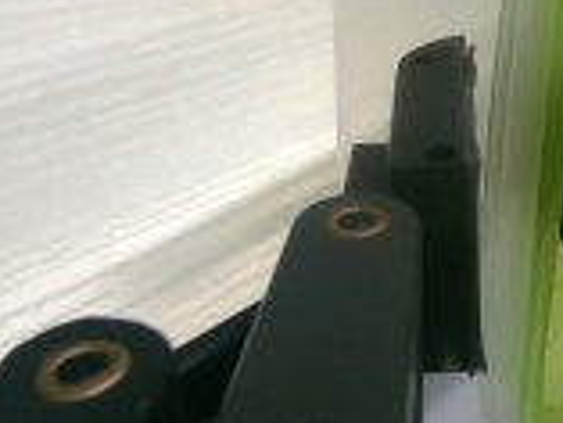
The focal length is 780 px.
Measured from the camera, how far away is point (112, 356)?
0.068m

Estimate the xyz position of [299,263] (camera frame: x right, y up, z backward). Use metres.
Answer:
(0.002, -0.005, -0.073)

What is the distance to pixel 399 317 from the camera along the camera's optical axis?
0.209 feet

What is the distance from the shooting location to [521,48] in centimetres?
9.3

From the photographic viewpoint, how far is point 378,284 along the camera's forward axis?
6.8 centimetres

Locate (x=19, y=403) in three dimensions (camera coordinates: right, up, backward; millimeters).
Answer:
(-18, -14, -64)

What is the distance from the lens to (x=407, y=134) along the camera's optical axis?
0.089 m

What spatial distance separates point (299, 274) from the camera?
2.81 inches

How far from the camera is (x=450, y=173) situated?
0.080 metres

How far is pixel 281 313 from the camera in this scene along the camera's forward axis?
67mm

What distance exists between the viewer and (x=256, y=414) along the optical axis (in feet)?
0.189
